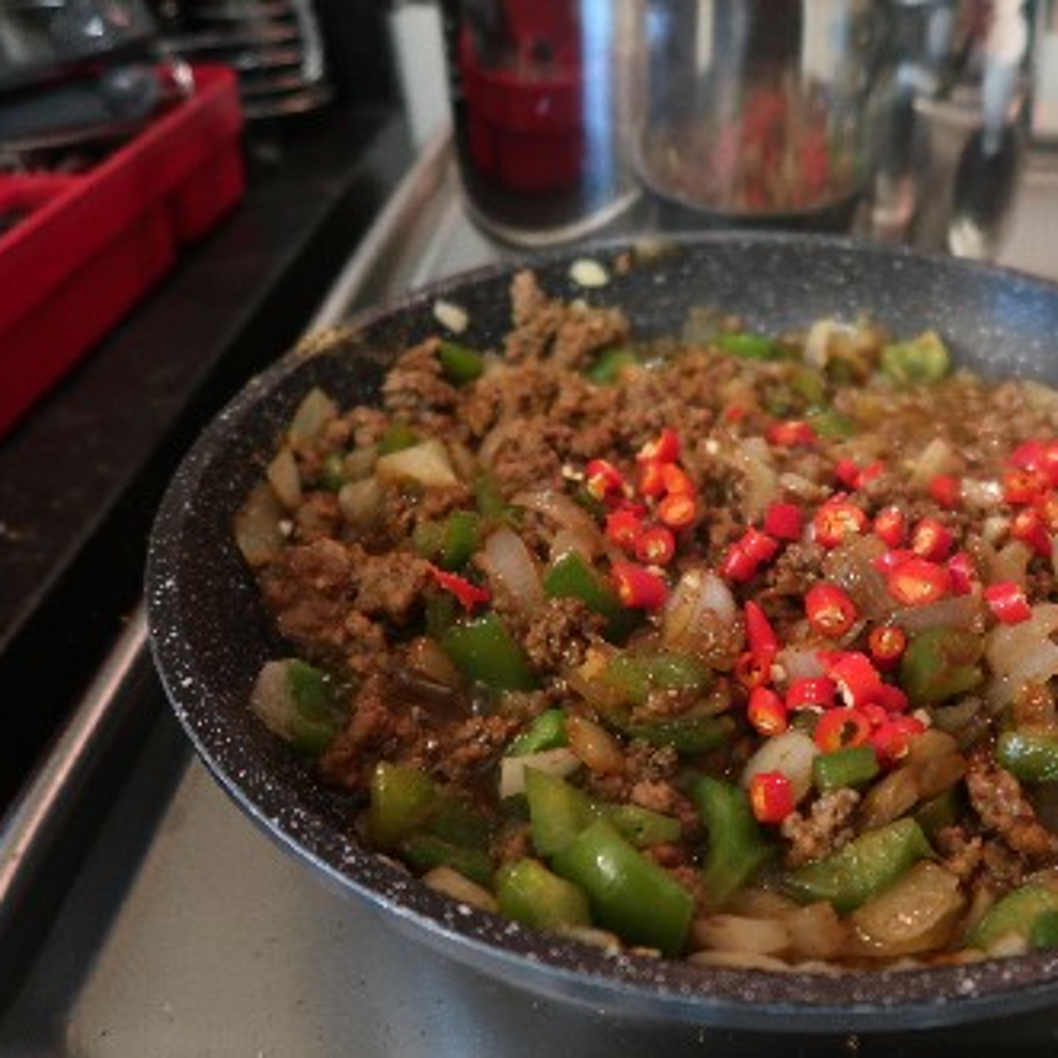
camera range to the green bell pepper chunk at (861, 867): 14.9 inches
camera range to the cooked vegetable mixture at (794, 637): 16.6 inches
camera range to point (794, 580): 17.1 inches
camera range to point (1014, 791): 15.4 inches
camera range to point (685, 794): 15.4 inches
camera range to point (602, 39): 21.9 inches
